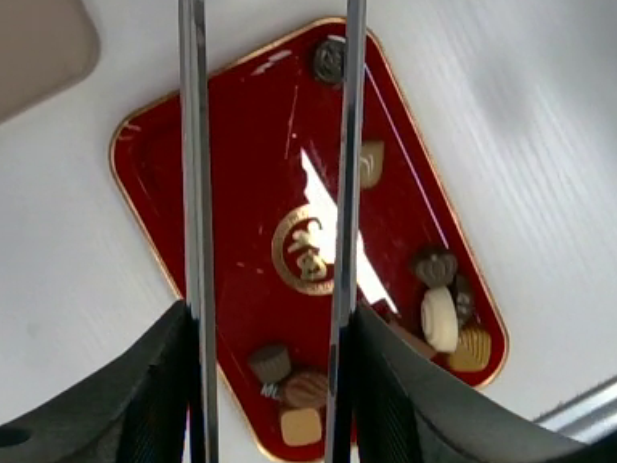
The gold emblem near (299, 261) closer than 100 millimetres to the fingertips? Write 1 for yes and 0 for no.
0
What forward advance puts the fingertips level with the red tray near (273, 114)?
roughly 211 millimetres
